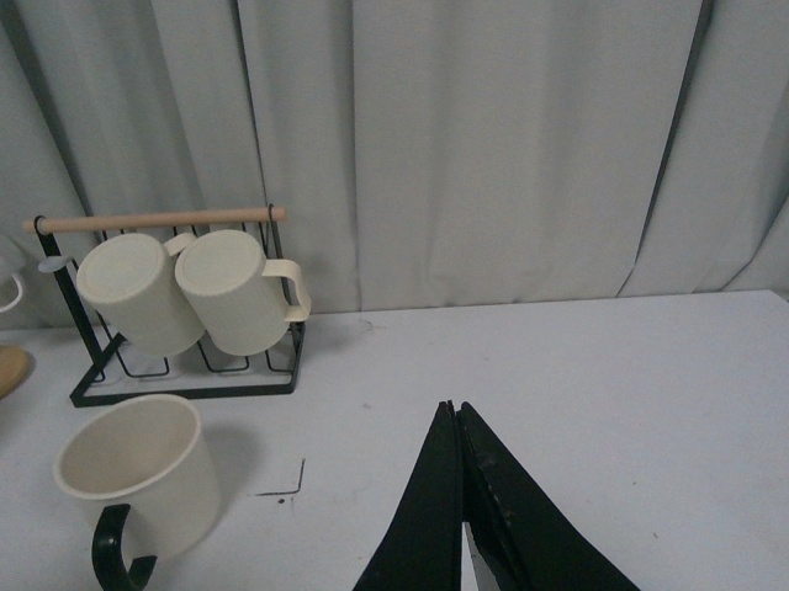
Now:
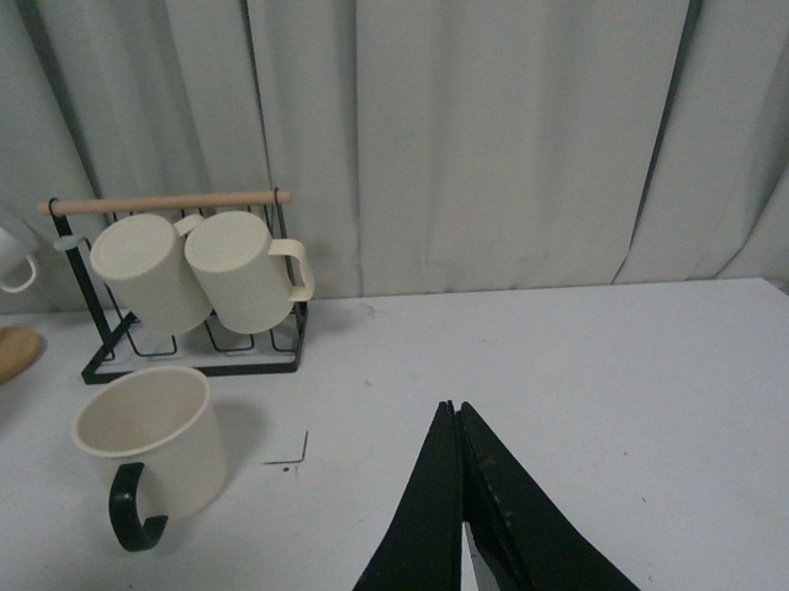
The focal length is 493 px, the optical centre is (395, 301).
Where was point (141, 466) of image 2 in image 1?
[127, 507]
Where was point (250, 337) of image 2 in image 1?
[245, 358]
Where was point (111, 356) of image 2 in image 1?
[101, 377]
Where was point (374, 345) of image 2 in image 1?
[373, 363]
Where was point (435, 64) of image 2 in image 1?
[435, 75]
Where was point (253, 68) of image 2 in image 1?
[245, 80]
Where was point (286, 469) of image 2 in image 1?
[282, 501]
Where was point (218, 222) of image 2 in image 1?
[210, 242]
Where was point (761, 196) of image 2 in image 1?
[771, 207]
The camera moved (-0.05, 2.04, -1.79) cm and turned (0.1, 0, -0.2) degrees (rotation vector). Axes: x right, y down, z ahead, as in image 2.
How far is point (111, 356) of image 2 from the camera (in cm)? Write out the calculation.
Same point in image 1: (101, 377)
Lens distortion: small
Corrected for the turn = (101, 377) rotated by (-0.1, 0, 0.2) degrees = (101, 377)
Shift in y = 377 - 356 = 21 px
Pixels from centre = 377 - 301 = 76 px
Depth = (focal length * move down - pixels from centre * move ahead) / shift = (493 * 2.04 - 76 * (-1.79)) / 21 = (1005.72 - (-136.04)) / 21 = 1141.76 / 21 = 54.4 cm
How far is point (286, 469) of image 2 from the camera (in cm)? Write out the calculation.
Same point in image 1: (282, 501)
Lens distortion: small
Corrected for the turn = (282, 501) rotated by (-0.1, 0, 0.2) degrees = (281, 502)
Shift in y = 502 - 469 = 33 px
Pixels from centre = 502 - 301 = 201 px
Depth = (focal length * move down - pixels from centre * move ahead) / shift = (493 * 2.04 - 201 * (-1.79)) / 33 = (1005.72 - (-359.79)) / 33 = 1365.51 / 33 = 41.4 cm
